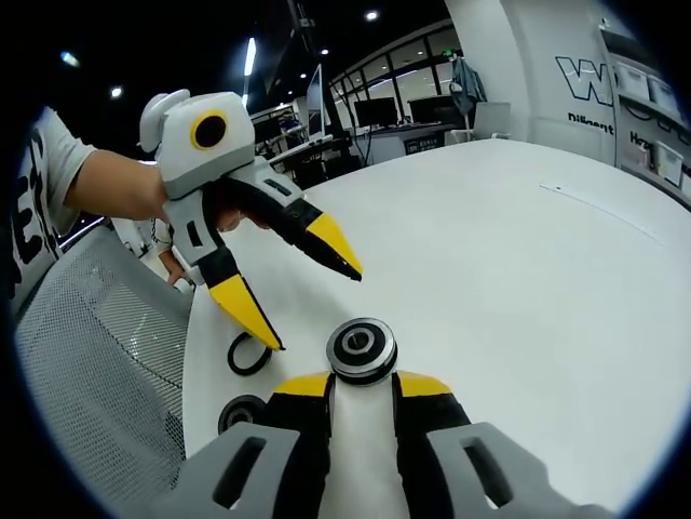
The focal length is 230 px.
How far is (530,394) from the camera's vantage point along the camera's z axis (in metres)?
0.082

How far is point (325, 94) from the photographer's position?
1.820 ft

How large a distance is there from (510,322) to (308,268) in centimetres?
19.8

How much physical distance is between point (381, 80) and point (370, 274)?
4.386 metres

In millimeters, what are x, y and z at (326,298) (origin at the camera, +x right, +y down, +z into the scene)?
(-26, 29, 196)

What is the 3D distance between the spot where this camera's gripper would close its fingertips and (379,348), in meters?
0.018

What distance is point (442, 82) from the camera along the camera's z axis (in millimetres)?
2321

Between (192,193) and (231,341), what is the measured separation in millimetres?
131

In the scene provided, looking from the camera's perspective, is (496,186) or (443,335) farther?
(496,186)

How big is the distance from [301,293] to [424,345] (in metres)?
0.124

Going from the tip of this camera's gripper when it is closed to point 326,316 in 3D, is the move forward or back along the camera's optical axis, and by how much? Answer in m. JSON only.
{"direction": "forward", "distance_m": 0.052}

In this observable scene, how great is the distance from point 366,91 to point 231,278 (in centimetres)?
452.1

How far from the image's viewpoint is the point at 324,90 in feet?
1.777

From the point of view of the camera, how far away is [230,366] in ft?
0.495

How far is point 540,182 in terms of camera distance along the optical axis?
30.6 centimetres

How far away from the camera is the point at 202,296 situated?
10.16 inches

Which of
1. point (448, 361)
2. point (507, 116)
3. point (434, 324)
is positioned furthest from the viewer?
point (507, 116)

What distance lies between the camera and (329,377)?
100 millimetres

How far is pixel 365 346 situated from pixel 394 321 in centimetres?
3.9

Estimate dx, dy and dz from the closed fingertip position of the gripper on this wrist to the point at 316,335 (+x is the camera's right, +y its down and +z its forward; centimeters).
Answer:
(-3.3, -1.0, 3.7)

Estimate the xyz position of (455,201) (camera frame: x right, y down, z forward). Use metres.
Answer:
(0.143, -0.092, 0.300)

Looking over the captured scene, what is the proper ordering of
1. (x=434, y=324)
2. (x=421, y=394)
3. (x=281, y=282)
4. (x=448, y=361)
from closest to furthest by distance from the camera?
(x=421, y=394) → (x=448, y=361) → (x=434, y=324) → (x=281, y=282)

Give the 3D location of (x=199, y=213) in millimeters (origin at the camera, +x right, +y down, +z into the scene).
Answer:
(-107, -35, 126)

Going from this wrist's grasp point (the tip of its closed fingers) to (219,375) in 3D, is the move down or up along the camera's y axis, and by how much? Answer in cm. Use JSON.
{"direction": "down", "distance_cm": 2.8}

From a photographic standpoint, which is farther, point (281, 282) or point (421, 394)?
point (281, 282)

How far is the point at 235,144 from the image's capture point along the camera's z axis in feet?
0.434

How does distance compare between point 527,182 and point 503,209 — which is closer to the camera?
point 503,209
